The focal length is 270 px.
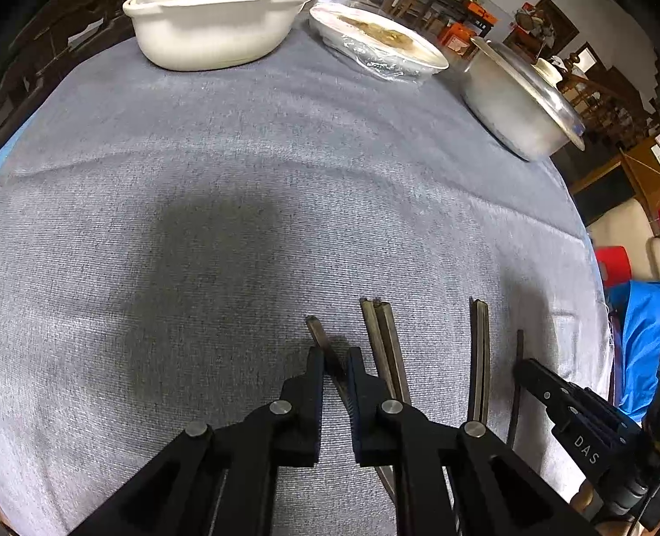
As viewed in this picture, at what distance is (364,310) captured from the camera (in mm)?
142

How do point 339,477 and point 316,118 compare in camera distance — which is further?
point 316,118

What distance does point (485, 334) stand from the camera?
0.163m

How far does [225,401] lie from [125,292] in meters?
0.074

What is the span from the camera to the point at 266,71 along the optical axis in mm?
194

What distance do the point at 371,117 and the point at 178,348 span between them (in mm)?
221

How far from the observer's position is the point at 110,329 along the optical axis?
0.323 ft

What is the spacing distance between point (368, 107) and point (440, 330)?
19.5cm

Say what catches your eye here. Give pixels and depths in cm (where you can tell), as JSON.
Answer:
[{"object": "table", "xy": [199, 160], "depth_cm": 14.4}, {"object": "single chopstick", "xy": [320, 336], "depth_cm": 13.1}, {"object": "lidded metal pot", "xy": [520, 103], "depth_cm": 21.9}, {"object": "blue bag", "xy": [648, 328]}]

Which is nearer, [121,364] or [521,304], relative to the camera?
[121,364]

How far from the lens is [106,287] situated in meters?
0.104

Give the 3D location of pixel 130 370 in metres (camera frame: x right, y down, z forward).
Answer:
(-0.096, 0.047, 0.096)

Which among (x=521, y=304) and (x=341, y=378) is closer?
(x=341, y=378)

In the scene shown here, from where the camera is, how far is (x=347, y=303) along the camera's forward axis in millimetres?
141

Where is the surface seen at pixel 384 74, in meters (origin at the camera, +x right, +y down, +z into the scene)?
(0.061, -0.220, 0.243)

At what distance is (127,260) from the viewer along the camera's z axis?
11.2 cm

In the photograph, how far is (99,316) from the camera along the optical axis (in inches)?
3.85

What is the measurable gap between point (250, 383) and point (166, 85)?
0.241 metres
